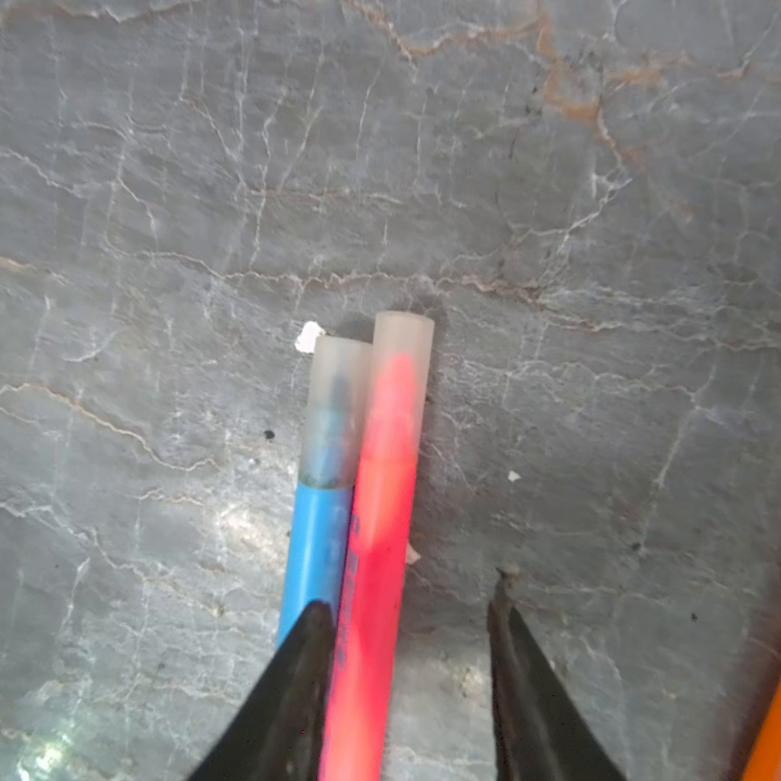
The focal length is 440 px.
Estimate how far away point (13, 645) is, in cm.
13.2
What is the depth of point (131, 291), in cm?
13.0
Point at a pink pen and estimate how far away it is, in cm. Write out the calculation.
Location: (360, 690)
Edges: (348, 544), (406, 551)
Size in pixels = √((406 - 348)² + (551 - 544)²) = 58 px
Actual size ≈ 1.4 cm
Distance = focal length × actual size / size in pixels = 440 × 1.4 / 58 = 10.6 cm
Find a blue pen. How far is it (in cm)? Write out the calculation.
Location: (343, 356)
Edges: (297, 489), (352, 496)
Size in pixels = √((352 - 297)² + (496 - 489)²) = 55 px
Actual size ≈ 1.4 cm
Distance = focal length × actual size / size in pixels = 440 × 1.4 / 55 = 11.2 cm
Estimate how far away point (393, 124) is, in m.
0.123
